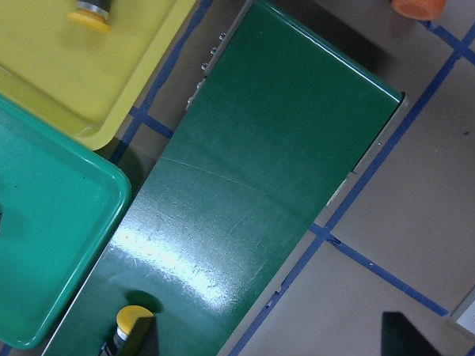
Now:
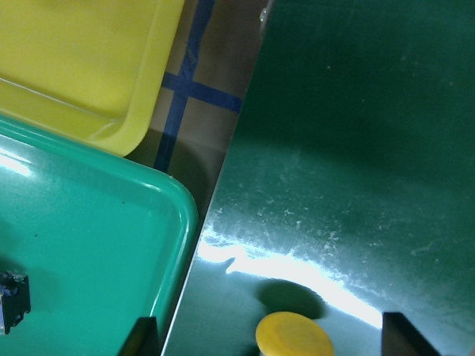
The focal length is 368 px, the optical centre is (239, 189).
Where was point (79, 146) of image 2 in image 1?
[66, 138]
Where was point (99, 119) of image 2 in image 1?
[81, 122]
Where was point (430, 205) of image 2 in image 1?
[252, 215]
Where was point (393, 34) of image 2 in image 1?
[248, 128]
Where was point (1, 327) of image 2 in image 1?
out of view
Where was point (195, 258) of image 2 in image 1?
[124, 218]
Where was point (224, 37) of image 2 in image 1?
[171, 94]
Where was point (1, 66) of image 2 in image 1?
[22, 71]
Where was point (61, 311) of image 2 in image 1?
[19, 241]
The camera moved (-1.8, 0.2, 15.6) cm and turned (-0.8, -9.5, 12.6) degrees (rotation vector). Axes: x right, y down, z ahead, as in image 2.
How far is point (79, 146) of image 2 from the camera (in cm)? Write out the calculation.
In image 1: (66, 138)
Lens distortion: small
With the camera's turn undone = (66, 138) rotated by (0.8, 9.5, -12.6) degrees = (128, 166)
Shift in x = 128 − 79 = 49 px
Pixels from centre = 128 − 239 = -111 px
Depth = (focal length × move right − pixels from centre × move ahead) / shift = (368 × (-1.8) − (-111) × 15.6) / 49 = (-662.4 − (-1731.6)) / 49 = 1069.2 / 49 = 21.8 cm
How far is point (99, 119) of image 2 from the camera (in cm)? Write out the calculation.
In image 1: (81, 122)
Lens distortion: small
With the camera's turn undone = (81, 122) rotated by (0.8, 9.5, -12.6) degrees = (138, 148)
Shift in x = 138 − 99 = 39 px
Pixels from centre = 138 − 239 = -101 px
Depth = (focal length × move right − pixels from centre × move ahead) / shift = (368 × (-1.8) − (-101) × 15.6) / 39 = (-662.4 − (-1575.6)) / 39 = 913.2 / 39 = 23.4 cm
